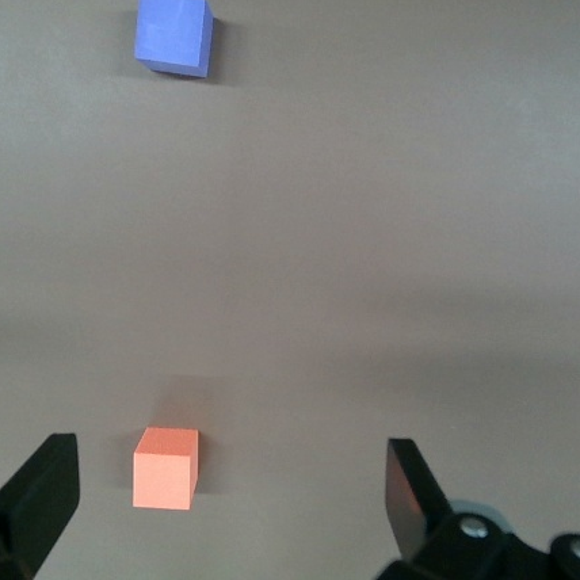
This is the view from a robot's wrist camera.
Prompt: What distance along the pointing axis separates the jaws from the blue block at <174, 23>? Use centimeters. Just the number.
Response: 33.6

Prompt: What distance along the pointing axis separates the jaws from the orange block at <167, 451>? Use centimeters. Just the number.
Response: 37.6

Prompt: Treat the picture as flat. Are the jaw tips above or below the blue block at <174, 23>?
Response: below

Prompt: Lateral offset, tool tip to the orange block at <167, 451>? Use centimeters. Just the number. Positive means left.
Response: 9.7

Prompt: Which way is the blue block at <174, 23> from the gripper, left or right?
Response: left

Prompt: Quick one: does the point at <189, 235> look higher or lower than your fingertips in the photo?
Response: higher

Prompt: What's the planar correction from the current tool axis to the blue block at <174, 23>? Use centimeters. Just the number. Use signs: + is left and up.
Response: (7.4, 23.2)

